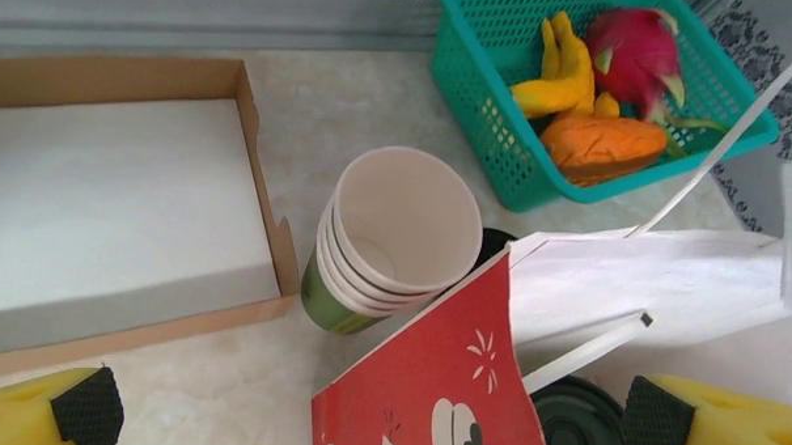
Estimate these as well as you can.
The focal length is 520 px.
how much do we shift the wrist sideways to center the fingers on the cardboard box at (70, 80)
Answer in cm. Left 23.2 cm.
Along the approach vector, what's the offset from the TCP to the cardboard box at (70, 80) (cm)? Roughly 32.3 cm.
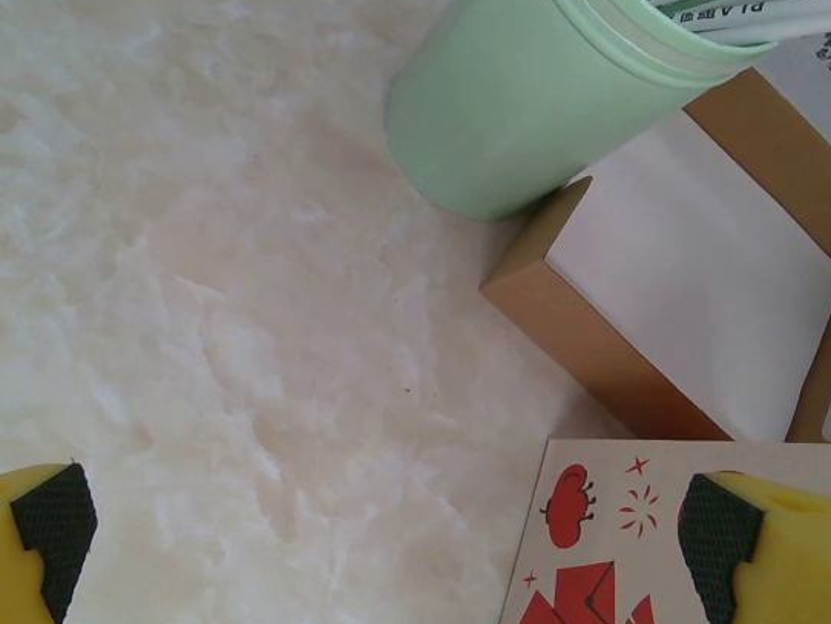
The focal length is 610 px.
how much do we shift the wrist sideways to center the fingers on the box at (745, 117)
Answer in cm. Right 22.6 cm.
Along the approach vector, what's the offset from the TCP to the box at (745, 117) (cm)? Roughly 31.5 cm.
